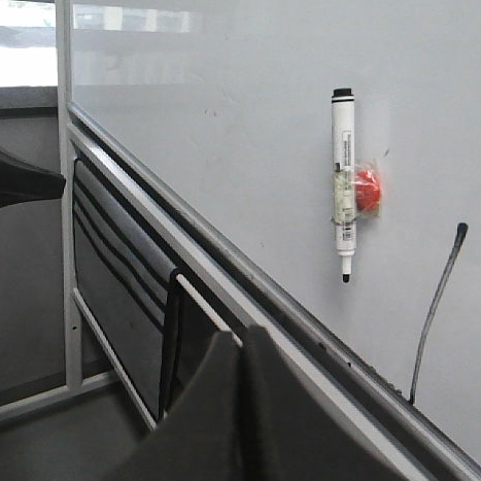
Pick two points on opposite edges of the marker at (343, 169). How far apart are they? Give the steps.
Physical size ≈ 13.8 cm
Endpoints: (342, 88), (346, 282)
Size in pixels = √((346 - 342)² + (282 - 88)²) = 194 px
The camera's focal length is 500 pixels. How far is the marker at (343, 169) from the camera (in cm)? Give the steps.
Distance = focal length × physical size / size in pixels = 500 × 13.8 / 194 = 35.6 cm
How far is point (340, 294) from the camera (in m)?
0.40
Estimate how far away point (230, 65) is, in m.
0.47
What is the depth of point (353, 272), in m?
0.39
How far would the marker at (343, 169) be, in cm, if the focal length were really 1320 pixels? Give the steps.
Distance = focal length × physical size / size in pixels = 1320 × 13.8 / 194 = 93.9 cm
